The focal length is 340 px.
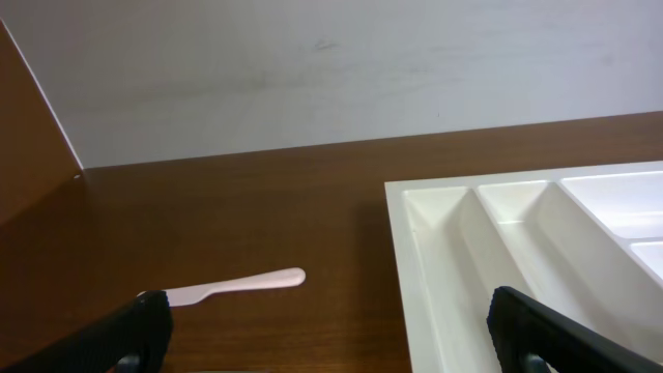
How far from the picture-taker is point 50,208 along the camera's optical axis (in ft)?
1.702

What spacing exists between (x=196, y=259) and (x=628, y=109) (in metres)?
0.719

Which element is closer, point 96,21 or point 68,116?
point 96,21

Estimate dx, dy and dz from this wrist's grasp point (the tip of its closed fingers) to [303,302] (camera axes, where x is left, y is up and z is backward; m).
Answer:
(0.026, -0.071, -0.211)

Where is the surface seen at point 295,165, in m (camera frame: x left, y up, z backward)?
(0.061, 0.036, -0.550)

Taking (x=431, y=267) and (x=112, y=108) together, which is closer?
(x=431, y=267)

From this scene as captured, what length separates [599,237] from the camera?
274 mm

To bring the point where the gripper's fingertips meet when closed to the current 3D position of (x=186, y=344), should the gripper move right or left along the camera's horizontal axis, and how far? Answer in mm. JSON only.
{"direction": "left", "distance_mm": 122}

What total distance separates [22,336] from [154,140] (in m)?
0.377

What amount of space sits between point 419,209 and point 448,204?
31 mm

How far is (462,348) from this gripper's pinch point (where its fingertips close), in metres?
0.204

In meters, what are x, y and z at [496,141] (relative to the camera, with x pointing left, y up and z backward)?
(-0.264, 0.074, -0.540)

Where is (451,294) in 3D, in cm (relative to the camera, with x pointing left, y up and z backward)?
(-10.4, -9.5, -29.5)

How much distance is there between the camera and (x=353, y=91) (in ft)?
1.851

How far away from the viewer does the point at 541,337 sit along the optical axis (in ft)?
0.239

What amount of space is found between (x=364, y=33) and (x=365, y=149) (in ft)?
0.598

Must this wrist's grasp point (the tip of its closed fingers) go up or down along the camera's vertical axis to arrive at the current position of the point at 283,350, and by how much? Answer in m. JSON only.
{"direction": "down", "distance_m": 0.096}

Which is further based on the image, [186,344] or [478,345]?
[186,344]

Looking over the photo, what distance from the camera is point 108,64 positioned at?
551mm

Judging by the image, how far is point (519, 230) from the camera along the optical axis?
35.0 cm

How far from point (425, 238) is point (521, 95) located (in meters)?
0.364

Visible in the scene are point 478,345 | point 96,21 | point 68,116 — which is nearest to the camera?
point 478,345

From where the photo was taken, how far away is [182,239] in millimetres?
410

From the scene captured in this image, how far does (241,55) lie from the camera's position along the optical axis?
21.20 inches

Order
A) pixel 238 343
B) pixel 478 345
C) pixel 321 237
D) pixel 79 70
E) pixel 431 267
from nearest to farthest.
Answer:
pixel 478 345 → pixel 238 343 → pixel 431 267 → pixel 321 237 → pixel 79 70

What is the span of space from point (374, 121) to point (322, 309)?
1.235 feet

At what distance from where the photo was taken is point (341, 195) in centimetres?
45.6
